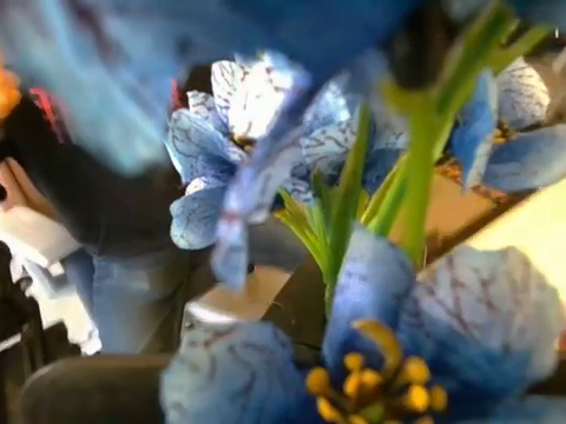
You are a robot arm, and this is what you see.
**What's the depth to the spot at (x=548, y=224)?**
21.6 in

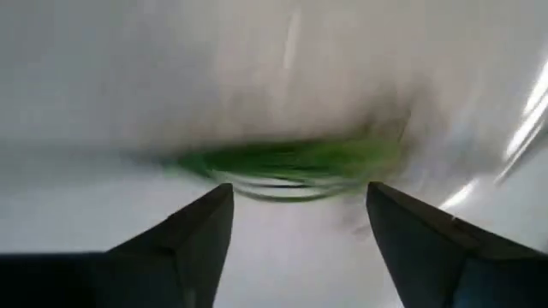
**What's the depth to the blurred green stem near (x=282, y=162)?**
7.3 in

